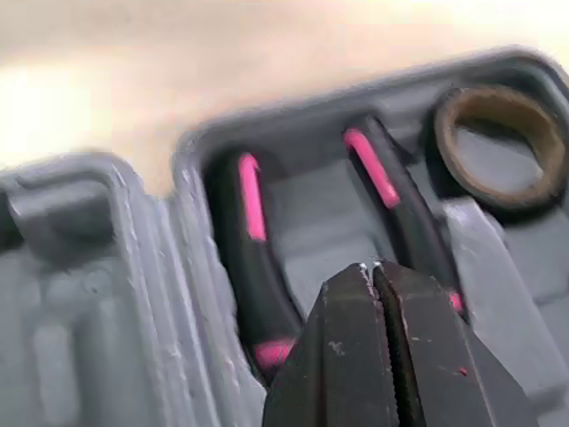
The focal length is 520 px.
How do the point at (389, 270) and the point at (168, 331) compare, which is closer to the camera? point at (389, 270)
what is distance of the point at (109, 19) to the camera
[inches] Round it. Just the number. 8
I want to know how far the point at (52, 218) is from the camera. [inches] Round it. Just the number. 6
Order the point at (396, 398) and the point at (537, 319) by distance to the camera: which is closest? point at (396, 398)
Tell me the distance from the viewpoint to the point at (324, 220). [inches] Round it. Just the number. 6
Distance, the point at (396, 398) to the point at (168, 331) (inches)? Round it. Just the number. 3
